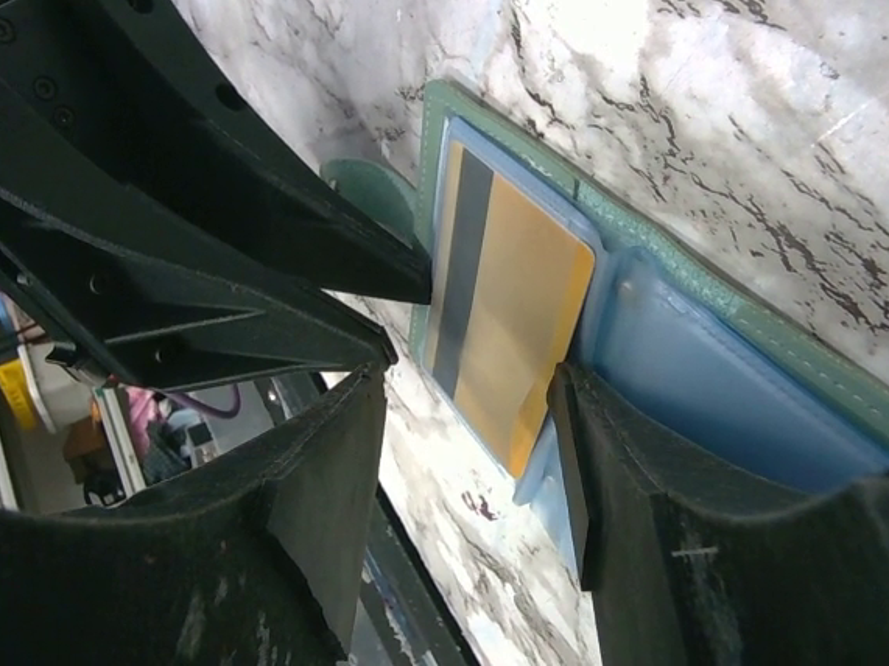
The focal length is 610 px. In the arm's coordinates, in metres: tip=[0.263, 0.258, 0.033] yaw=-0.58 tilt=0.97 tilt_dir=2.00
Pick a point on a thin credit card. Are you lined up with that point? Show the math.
Thin credit card: pixel (513, 245)
Going straight down, the gripper lands at: (529, 353)
Offset right in the image ≈ -0.006 m
Offset up in the image ≈ 0.028 m
Image right, in the arm's axes = (cos(yaw), sin(yaw)) = (cos(-0.58), sin(-0.58)) = (0.836, -0.548)
Image up, in the arm's axes = (-sin(yaw), cos(yaw)) = (0.548, 0.836)
Move = offset right × image right + offset up × image up = -0.006 × (0.836, -0.548) + 0.028 × (0.548, 0.836) = (0.010, 0.027) m
Goal = tip + move = (0.263, 0.258) + (0.010, 0.027) = (0.273, 0.285) m
Length of the move = √(0.010² + 0.027²) = 0.029 m
Lined up (within 0.02 m)? 0.029 ≥ 0.02, so no
